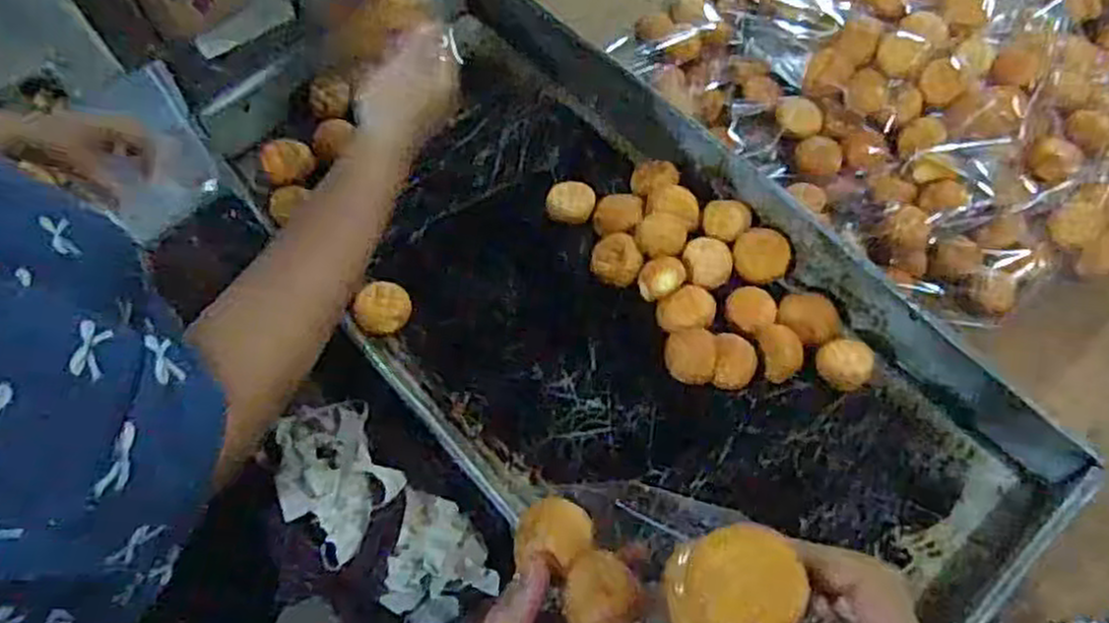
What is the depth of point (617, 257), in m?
0.740
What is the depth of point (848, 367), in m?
0.689
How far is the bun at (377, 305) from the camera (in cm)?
74.4
